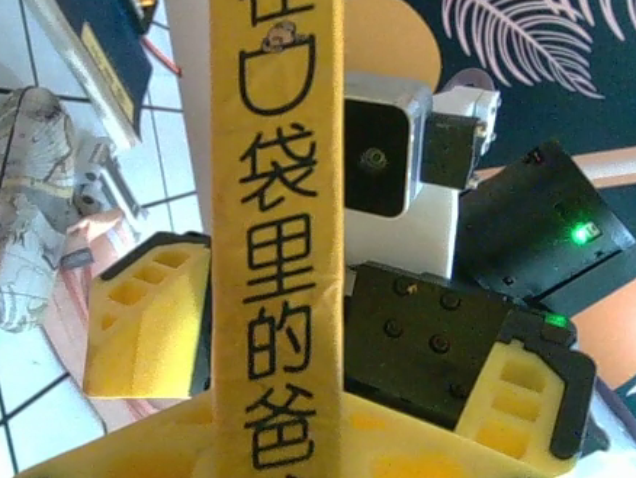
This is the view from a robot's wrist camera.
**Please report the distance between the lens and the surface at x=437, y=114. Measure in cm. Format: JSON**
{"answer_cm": 18.9}

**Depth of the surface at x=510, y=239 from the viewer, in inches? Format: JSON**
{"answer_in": 9.9}

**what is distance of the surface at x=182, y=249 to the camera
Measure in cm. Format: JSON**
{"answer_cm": 20.1}

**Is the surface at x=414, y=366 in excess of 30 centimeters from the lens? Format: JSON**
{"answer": false}

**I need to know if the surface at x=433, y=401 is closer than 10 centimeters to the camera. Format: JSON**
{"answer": false}

